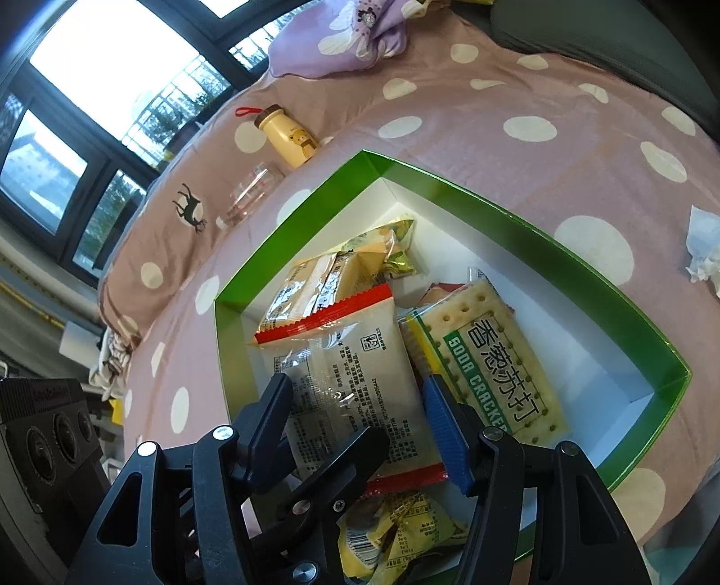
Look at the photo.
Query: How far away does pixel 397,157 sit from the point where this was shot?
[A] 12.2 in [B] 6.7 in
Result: [A] 12.2 in
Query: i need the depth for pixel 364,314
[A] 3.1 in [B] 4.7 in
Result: [B] 4.7 in
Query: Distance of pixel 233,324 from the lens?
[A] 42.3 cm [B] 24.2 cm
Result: [B] 24.2 cm
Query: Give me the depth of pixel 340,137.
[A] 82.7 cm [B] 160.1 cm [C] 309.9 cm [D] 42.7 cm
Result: [D] 42.7 cm
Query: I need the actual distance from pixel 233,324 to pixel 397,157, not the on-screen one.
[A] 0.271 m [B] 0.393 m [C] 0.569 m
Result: [A] 0.271 m
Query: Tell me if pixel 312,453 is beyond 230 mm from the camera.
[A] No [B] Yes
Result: [A] No
